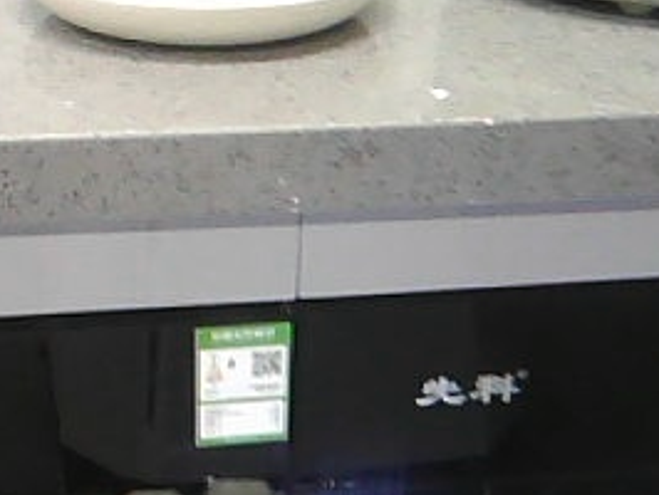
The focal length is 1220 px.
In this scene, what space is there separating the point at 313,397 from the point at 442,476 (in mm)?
83

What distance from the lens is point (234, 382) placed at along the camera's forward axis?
0.561 meters

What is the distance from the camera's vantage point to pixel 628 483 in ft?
2.087

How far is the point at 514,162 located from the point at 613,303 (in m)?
0.098

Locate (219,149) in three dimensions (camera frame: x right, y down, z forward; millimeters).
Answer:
(-45, -40, 499)

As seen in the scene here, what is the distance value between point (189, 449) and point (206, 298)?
0.082 meters

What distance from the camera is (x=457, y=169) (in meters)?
0.526

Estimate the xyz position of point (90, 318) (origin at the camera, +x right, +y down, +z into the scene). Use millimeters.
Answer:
(-104, 31, 528)

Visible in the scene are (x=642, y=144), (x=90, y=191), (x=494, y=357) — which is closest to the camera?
(x=90, y=191)

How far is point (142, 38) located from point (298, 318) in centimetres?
15.2

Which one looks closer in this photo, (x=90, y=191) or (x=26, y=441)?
(x=90, y=191)

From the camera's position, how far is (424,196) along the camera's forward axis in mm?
529

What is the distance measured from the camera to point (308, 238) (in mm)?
531

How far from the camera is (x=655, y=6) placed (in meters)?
0.645

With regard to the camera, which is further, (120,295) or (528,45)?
(528,45)

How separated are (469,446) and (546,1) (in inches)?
9.64

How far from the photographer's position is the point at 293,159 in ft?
1.667

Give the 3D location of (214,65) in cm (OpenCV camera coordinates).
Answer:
(-5.3, -8.4, 56.4)

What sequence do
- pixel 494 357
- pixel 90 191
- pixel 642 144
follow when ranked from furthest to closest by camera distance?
pixel 494 357 > pixel 642 144 > pixel 90 191

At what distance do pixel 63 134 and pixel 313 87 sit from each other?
11.9 centimetres

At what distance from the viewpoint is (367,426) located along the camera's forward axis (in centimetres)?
58.7

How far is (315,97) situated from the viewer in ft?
1.751
